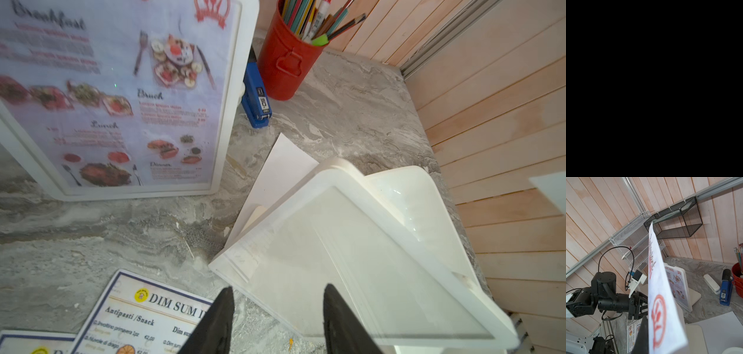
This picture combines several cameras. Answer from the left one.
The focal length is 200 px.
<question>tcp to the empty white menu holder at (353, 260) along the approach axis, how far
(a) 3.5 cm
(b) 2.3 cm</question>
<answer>a</answer>
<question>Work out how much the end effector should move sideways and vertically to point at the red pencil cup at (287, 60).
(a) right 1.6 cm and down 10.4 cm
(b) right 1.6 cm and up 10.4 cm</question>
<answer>b</answer>
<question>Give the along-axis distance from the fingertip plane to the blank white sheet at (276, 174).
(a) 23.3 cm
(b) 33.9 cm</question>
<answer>a</answer>
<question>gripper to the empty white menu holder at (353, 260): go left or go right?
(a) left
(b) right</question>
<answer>b</answer>
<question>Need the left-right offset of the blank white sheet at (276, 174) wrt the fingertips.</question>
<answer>left 0.3 cm</answer>
